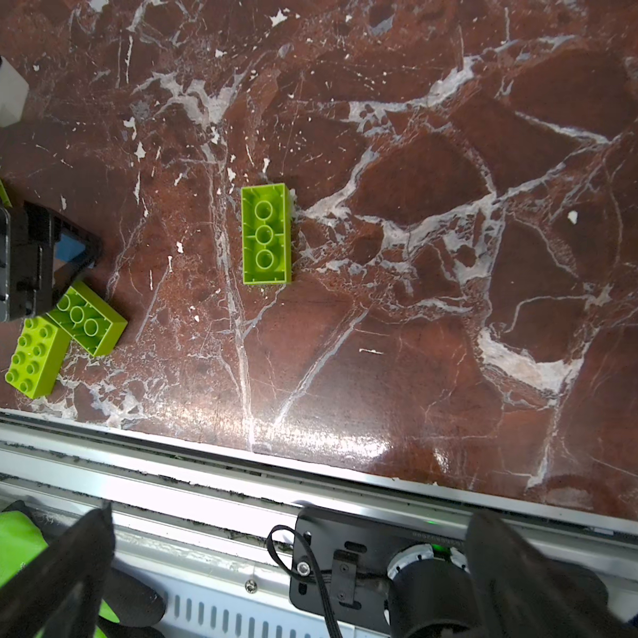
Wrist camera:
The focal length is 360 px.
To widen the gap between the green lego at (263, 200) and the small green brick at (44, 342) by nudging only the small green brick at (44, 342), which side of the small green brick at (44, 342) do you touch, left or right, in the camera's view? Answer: right
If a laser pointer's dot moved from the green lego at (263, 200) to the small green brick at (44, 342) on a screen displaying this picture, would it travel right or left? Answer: left
